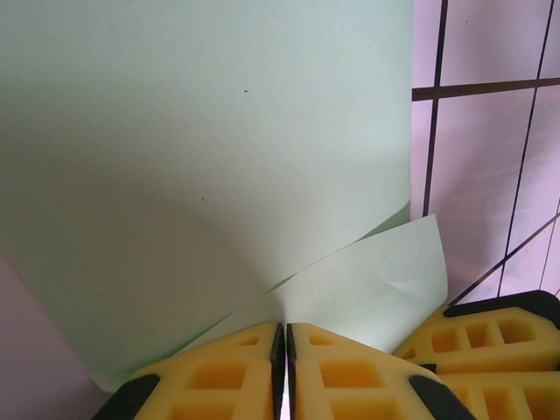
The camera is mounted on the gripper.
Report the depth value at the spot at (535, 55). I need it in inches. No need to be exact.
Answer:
6 in
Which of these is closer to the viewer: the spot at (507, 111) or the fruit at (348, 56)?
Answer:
I don't see any fruit in this image.
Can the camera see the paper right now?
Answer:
yes
